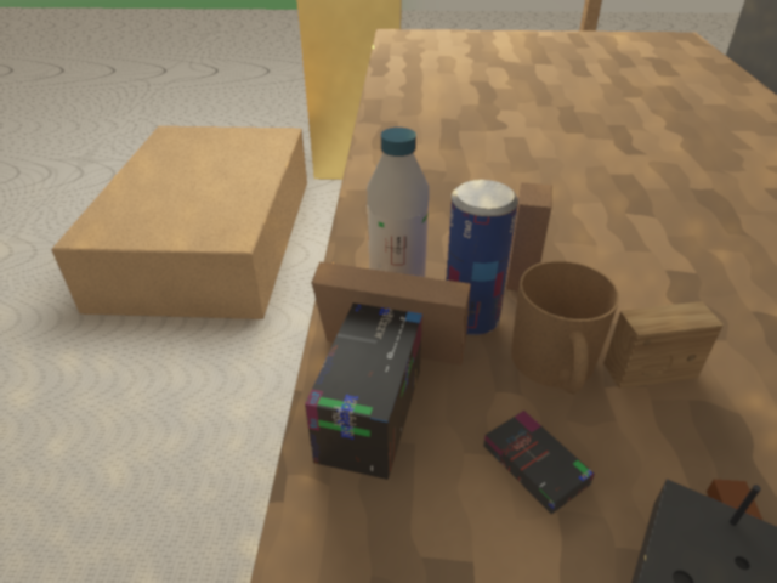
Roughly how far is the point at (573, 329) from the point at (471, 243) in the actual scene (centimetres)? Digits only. 10.3
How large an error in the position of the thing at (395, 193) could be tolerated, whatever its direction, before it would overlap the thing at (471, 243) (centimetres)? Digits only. 3.0
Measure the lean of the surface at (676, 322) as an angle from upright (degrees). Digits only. 90
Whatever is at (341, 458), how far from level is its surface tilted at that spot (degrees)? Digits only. 90
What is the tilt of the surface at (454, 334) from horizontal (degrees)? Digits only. 76
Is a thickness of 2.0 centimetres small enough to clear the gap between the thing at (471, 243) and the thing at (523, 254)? yep
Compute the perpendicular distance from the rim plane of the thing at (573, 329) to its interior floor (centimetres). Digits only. 7.4
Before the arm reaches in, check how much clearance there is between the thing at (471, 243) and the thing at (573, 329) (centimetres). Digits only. 1.8
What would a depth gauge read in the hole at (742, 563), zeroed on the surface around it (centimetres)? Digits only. 0.4
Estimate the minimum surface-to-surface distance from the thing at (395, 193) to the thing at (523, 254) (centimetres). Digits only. 8.1
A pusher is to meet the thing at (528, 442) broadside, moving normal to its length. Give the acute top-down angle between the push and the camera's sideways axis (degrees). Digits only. 35
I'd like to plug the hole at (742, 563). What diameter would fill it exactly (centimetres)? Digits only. 0.8
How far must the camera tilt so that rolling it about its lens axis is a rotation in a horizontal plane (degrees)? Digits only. 51
